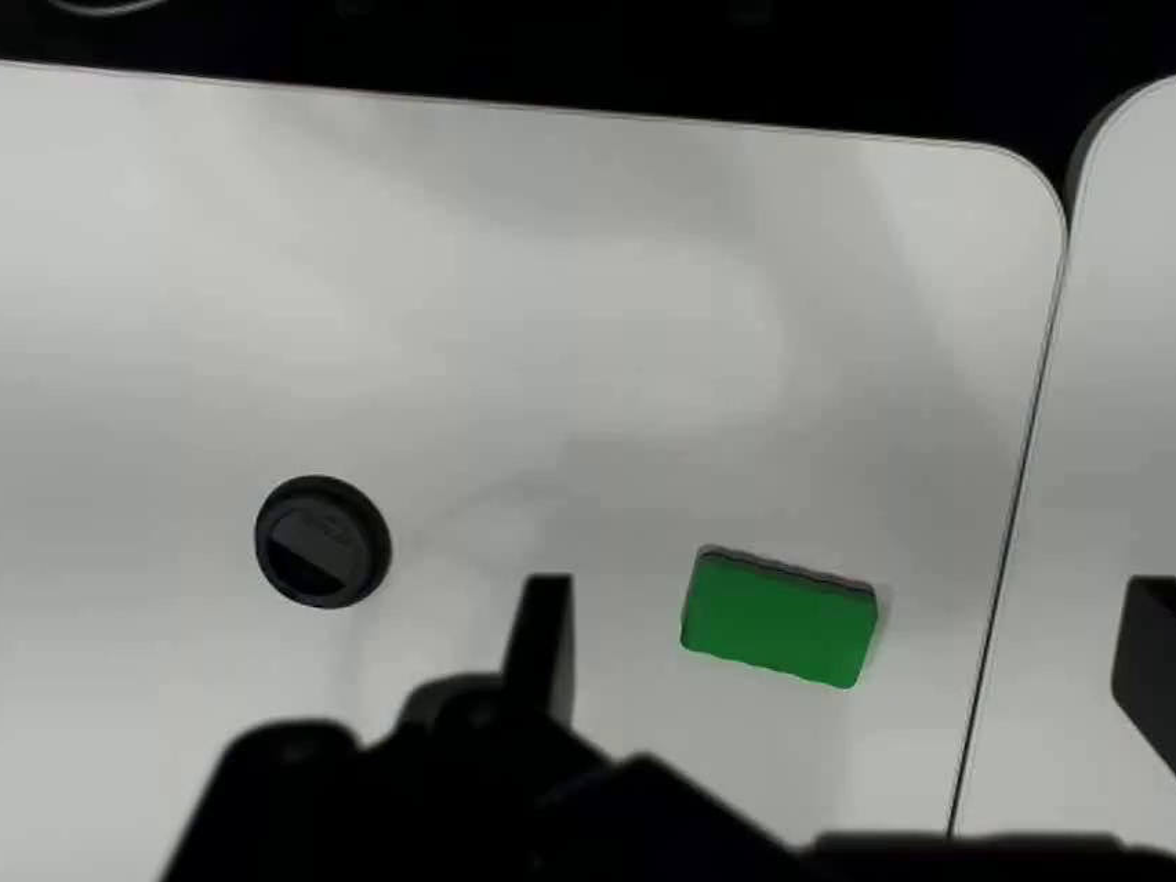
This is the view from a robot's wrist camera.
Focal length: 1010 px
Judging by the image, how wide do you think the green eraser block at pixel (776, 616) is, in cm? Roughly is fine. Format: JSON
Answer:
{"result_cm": 6}
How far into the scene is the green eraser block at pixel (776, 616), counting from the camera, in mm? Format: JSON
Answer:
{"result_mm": 575}
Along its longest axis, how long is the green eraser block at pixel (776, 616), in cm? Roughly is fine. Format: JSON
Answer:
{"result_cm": 11}
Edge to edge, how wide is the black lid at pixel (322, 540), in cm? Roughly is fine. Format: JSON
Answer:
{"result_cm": 8}
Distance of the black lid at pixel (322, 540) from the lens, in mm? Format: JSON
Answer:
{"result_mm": 586}
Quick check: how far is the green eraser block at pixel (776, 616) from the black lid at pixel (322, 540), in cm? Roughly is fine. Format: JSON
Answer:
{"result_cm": 27}
